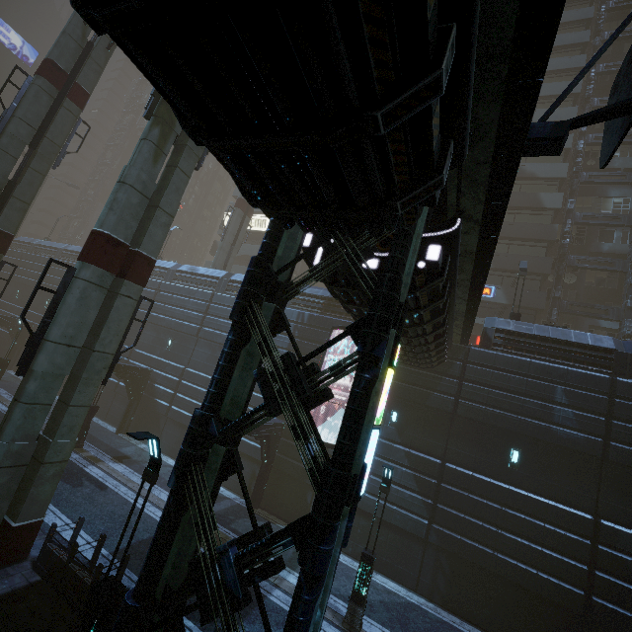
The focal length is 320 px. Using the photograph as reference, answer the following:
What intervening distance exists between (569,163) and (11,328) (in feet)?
180

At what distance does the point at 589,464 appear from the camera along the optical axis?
13.8 meters

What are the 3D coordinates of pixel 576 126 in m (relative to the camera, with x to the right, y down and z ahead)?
(3.93, -2.86, 4.78)

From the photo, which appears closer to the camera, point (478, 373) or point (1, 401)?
point (478, 373)

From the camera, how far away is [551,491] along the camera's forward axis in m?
13.9

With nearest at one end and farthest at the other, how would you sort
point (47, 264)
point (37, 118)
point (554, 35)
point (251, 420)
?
point (554, 35)
point (251, 420)
point (47, 264)
point (37, 118)

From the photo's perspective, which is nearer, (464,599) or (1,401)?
(464,599)

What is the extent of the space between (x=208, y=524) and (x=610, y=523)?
16.6 metres

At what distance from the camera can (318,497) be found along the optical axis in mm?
4395

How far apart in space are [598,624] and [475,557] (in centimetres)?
446

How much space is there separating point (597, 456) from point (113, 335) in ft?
65.5

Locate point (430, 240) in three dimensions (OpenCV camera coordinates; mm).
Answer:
(2397, -1588, 6641)

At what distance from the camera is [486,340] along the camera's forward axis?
16875 mm

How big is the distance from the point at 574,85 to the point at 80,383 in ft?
45.9

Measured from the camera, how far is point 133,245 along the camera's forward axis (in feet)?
36.7

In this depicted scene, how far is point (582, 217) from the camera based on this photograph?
2809 cm

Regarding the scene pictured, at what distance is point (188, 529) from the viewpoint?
5879 millimetres

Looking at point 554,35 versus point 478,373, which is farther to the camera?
point 478,373

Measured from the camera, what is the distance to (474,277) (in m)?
9.47

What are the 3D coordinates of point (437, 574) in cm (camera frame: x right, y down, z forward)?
(560, 1186, 1451)

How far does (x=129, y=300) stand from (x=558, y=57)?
141 feet

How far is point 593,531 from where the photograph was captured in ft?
43.2

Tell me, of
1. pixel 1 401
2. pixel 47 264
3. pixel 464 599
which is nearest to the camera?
pixel 47 264
